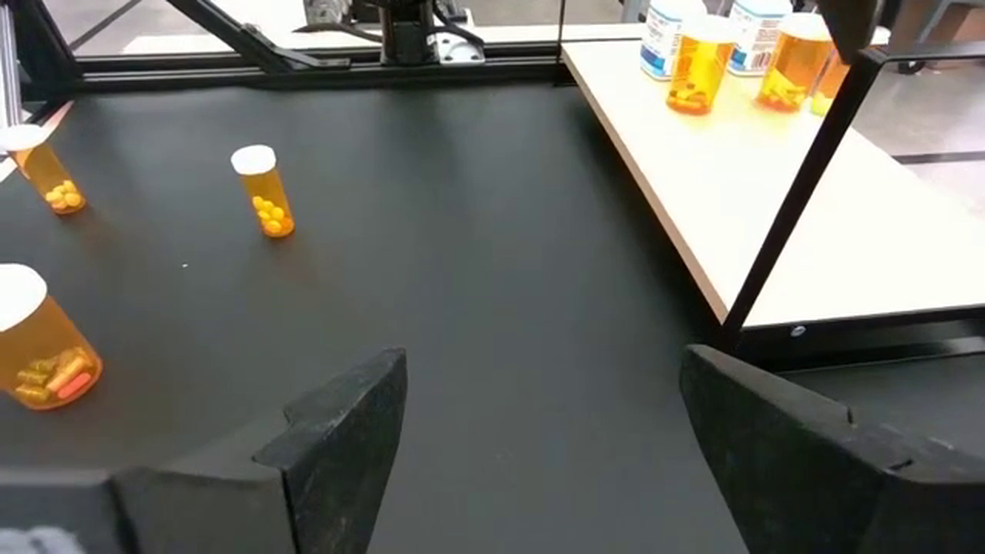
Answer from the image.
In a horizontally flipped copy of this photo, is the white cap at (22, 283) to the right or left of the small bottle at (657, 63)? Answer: right
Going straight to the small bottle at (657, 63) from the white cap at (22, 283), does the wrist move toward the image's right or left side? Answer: right
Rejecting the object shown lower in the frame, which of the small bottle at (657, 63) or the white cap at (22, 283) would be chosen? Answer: the small bottle
